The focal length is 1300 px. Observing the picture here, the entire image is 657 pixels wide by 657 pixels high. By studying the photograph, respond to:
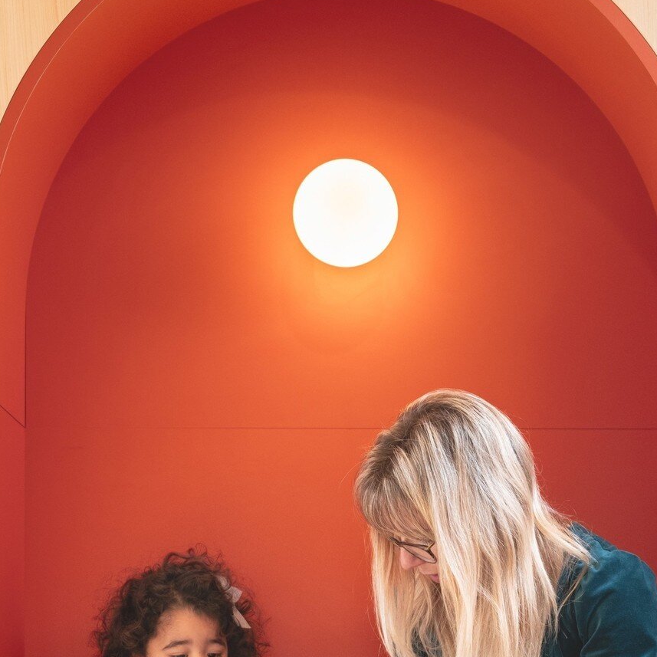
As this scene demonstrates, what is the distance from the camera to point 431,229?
322 cm

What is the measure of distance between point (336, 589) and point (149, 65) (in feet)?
4.54

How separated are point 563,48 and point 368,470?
3.90 ft

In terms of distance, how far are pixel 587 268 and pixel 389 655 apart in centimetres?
106

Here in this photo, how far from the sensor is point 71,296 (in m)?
3.22

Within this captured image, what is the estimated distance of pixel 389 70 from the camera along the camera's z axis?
129 inches

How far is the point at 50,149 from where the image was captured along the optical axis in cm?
306

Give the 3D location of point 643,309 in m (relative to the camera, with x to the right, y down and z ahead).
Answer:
(0.78, -0.05, 3.18)

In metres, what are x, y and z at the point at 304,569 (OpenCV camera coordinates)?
(-0.06, 0.59, 3.16)

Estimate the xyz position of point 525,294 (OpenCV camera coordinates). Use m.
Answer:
(0.49, -0.08, 3.20)

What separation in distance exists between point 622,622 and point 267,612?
1.05m

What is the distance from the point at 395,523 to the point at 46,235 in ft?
4.21

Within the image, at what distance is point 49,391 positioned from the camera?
3183 millimetres

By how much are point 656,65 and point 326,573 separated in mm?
1413

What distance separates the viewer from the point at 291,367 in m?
3.20

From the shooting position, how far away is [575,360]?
3.17 meters

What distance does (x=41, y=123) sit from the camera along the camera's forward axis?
292 centimetres

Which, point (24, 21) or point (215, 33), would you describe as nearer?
point (24, 21)

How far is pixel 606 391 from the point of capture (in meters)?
3.16
